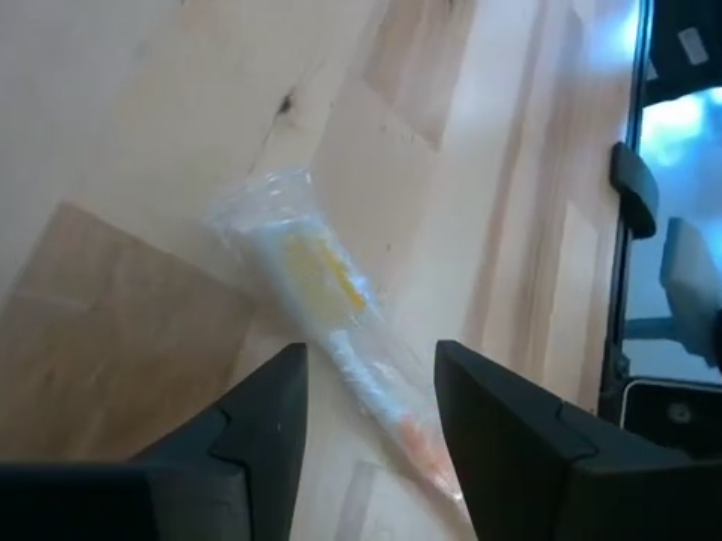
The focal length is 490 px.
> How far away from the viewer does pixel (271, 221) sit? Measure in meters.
0.117 meters
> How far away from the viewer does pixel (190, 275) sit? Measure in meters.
0.102 meters
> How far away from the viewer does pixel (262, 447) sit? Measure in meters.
0.063 meters
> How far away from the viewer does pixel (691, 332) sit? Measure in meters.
0.626 meters
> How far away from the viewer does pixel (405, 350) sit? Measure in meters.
0.145 meters
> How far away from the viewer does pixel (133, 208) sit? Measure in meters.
0.095 meters
